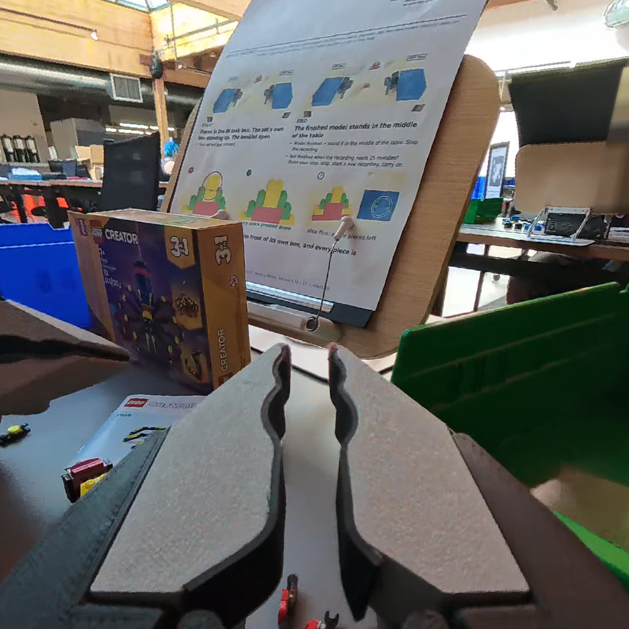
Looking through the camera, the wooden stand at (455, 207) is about 0.330 metres away.
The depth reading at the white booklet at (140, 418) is 0.322 metres.
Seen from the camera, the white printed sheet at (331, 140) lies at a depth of 0.407 metres.
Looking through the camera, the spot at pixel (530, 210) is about 1.638 metres away.
